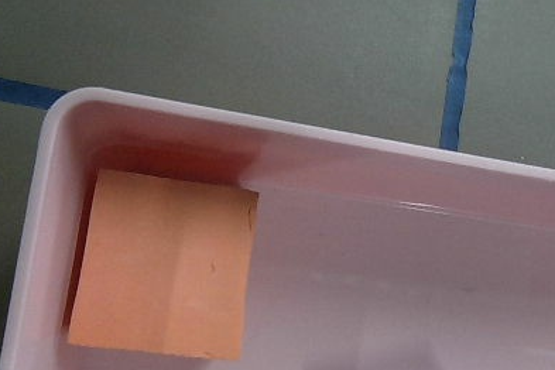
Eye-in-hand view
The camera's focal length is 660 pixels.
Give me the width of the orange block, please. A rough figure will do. Roughly 0.06 metres.
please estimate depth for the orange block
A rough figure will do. Roughly 0.24 metres.
